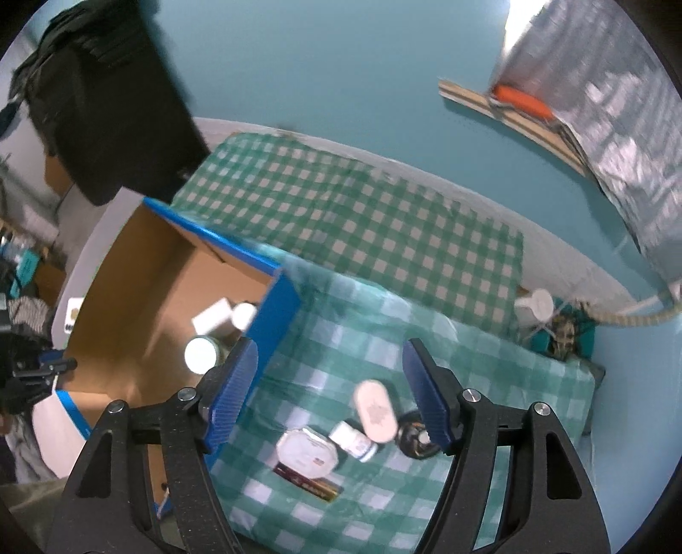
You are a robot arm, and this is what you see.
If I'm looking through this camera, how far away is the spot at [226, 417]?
The spot at [226, 417] sits 0.076 metres from the camera.

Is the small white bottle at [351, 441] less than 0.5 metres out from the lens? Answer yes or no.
yes

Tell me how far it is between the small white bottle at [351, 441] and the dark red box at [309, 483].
The estimated distance from the dark red box at [309, 483] to the small white bottle at [351, 441] is 0.078 metres.

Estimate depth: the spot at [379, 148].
The depth at the spot at [379, 148] is 0.728 metres.

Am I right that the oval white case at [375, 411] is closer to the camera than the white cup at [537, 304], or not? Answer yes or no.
yes

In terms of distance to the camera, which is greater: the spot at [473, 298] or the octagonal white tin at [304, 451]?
Between the octagonal white tin at [304, 451] and the spot at [473, 298], the one that lies farther from the camera is the spot at [473, 298].

